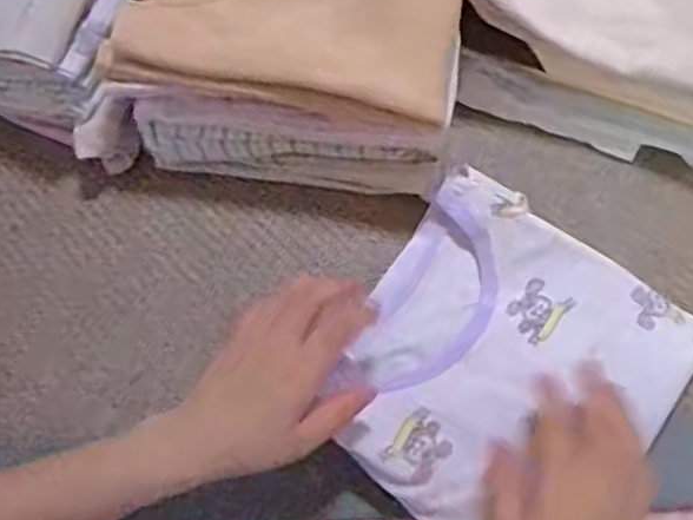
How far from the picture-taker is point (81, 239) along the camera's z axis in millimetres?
596

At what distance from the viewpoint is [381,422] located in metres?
0.499

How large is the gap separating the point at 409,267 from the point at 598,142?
0.186m

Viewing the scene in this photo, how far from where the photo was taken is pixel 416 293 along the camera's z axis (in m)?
0.543

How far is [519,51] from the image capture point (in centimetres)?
56.3

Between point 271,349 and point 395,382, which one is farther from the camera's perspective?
point 395,382

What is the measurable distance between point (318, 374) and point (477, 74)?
269 millimetres

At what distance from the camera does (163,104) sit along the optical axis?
55.1 centimetres

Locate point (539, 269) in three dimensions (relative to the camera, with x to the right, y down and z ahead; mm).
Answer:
(135, 6, 529)

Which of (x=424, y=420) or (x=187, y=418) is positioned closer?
(x=187, y=418)

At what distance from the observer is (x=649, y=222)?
575 millimetres

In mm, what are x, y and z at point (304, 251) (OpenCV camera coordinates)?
(-30, -7, 572)

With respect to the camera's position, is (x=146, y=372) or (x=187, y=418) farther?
(x=146, y=372)

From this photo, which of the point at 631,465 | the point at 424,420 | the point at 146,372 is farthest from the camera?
the point at 146,372

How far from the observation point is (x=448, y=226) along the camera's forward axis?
55.2cm

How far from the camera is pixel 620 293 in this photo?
51.5 centimetres

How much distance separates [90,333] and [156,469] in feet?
0.530

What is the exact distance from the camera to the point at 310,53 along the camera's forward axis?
545mm

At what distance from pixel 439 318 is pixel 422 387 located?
5.0 centimetres

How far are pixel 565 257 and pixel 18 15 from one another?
0.438m

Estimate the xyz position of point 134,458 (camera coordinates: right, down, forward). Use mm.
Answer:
(-120, 112, 448)

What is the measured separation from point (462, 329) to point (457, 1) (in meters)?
0.235

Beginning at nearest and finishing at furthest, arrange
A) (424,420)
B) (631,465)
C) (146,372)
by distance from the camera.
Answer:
(631,465) → (424,420) → (146,372)
